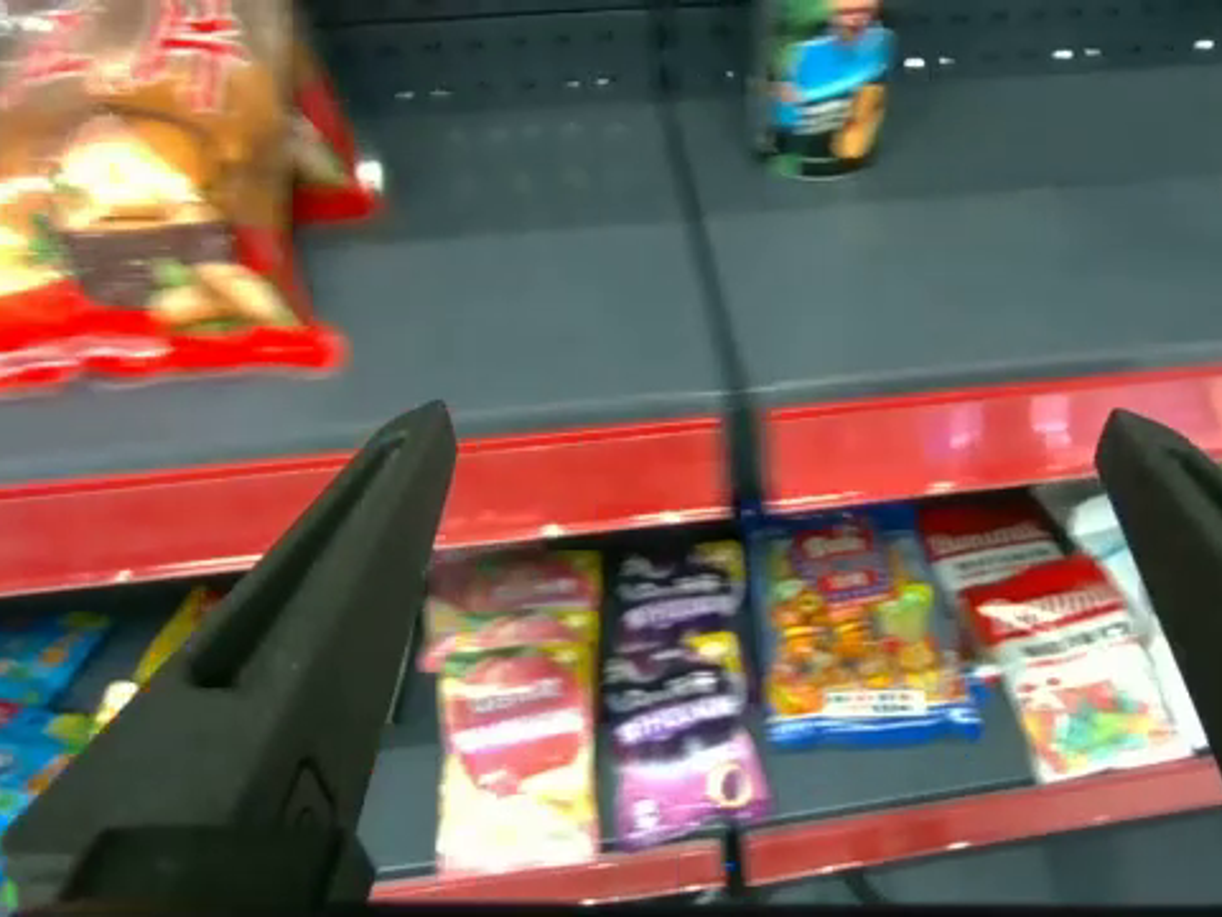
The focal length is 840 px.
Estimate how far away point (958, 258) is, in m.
0.381
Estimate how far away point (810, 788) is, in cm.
62.8
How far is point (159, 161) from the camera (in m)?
0.308
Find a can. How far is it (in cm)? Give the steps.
Pixel: (826, 39)
Endpoints: (752, 89), (884, 89)
Size in the image = 884 - 752 = 132 px
True size ≈ 6.7 cm
Depth = focal length * true size / size in the image = 840 * 6.7 / 132 = 42.6 cm
